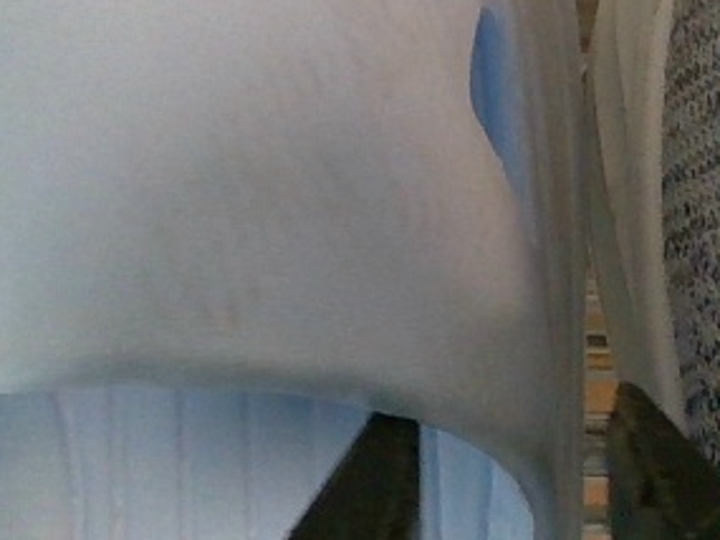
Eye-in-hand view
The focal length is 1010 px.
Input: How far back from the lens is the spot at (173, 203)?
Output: 8.8 cm
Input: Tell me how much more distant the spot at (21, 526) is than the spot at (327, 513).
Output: 6.3 cm
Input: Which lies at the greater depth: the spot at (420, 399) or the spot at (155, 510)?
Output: the spot at (155, 510)
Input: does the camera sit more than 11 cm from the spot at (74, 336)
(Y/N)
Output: N
